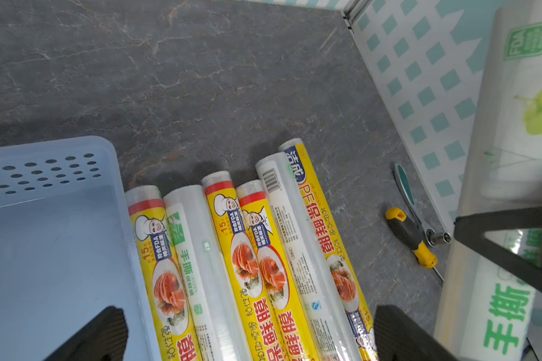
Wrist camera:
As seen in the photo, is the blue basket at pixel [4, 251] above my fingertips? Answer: Yes.
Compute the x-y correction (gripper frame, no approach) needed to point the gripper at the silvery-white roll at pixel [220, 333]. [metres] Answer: Move the gripper 0.025 m to the left and 0.160 m down.
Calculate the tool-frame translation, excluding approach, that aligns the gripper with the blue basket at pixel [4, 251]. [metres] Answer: The in-plane displacement from the gripper axis to the blue basket at pixel [4, 251] amounts to 0.231 m to the left and 0.084 m down.
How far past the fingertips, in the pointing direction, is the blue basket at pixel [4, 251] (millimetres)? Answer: I'd say 128 mm.
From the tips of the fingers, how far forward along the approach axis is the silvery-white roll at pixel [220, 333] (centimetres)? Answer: Around 10.2 cm to go.
